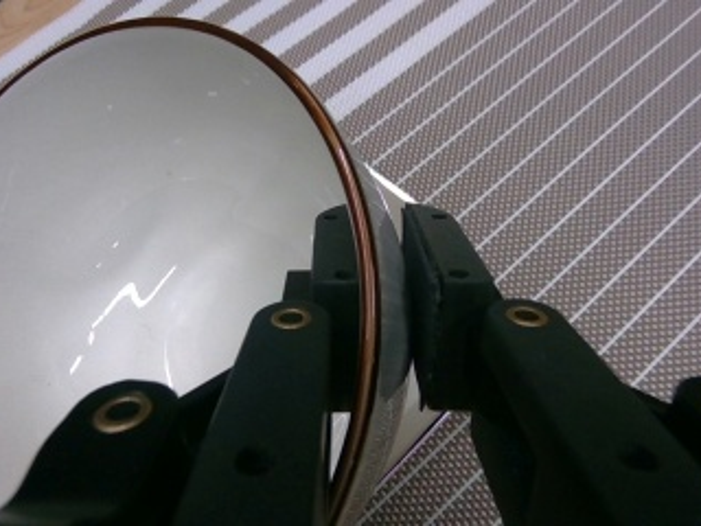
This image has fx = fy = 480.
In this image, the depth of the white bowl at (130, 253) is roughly 16.4 centimetres.
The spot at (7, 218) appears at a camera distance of 14.3 centimetres.
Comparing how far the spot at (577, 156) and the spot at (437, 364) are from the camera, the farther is the spot at (577, 156).
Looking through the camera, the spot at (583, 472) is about 4.8 centimetres away.
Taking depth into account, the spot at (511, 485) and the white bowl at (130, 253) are 14.3 centimetres apart.
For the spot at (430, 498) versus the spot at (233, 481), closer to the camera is the spot at (233, 481).
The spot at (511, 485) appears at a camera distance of 6.8 centimetres.
